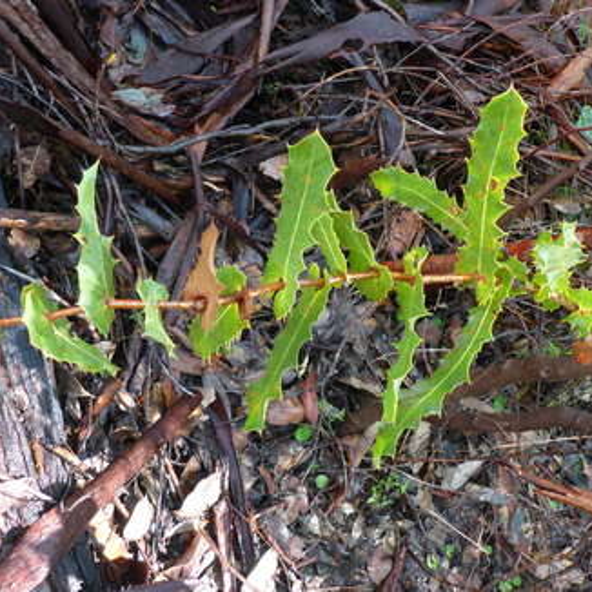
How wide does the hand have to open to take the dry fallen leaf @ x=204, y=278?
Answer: Roughly 0.018 m.
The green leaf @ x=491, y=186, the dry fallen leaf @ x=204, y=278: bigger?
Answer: The green leaf.
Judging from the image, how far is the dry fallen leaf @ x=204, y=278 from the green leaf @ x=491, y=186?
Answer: Roughly 0.162 m.
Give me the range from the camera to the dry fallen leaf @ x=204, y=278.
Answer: Roughly 0.573 m.
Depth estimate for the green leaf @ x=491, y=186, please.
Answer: Roughly 0.579 m.
